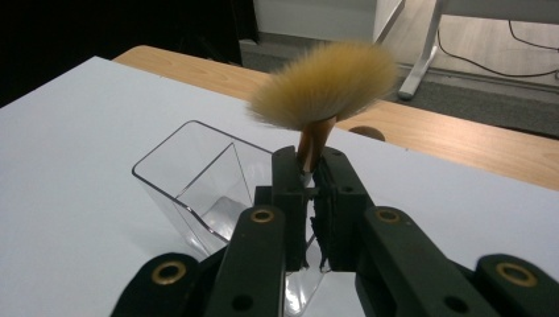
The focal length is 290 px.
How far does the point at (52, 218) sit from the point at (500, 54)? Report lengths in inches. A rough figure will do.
about 82 in
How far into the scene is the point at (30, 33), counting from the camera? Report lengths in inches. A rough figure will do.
about 34 in
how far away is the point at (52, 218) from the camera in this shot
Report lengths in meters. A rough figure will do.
about 0.30 m
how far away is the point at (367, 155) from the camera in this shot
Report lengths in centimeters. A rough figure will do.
about 31 cm
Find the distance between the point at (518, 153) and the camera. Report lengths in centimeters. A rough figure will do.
about 32 cm
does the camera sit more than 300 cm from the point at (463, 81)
nope
